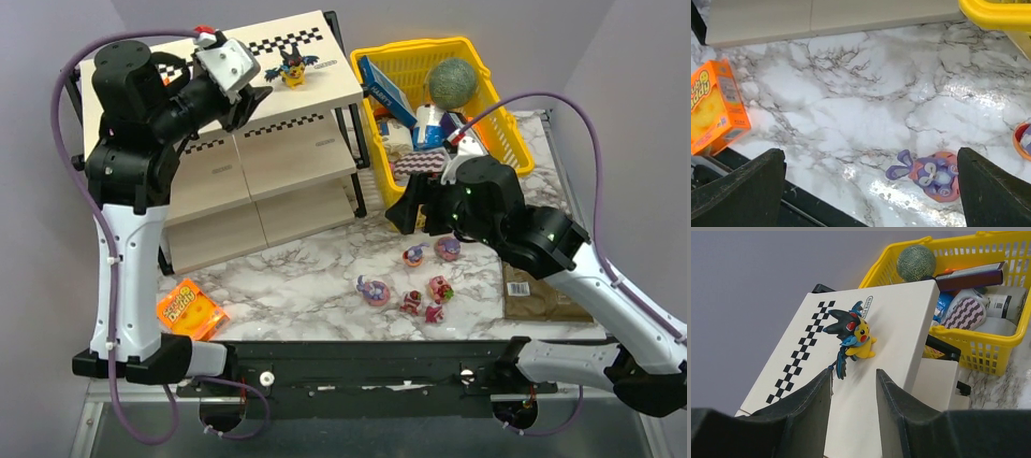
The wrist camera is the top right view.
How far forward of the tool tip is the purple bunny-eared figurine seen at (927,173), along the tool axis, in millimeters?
125
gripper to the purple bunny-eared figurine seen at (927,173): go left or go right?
right
